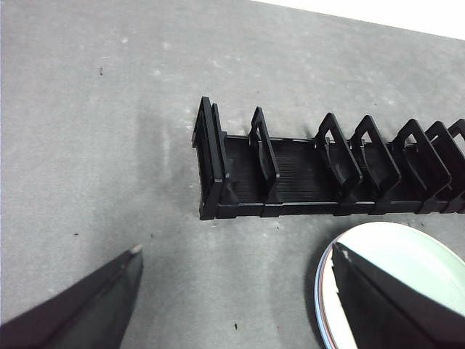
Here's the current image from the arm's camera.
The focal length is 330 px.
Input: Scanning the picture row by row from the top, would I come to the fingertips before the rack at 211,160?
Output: No.
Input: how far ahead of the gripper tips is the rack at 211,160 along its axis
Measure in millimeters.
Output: Something like 205 mm.
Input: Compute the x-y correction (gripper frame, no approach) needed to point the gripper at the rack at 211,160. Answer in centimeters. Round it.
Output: It's 3 cm to the left and 3 cm down in the gripper's frame.
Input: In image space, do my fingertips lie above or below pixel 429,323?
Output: The fingertips appear above pixel 429,323 in the picture.
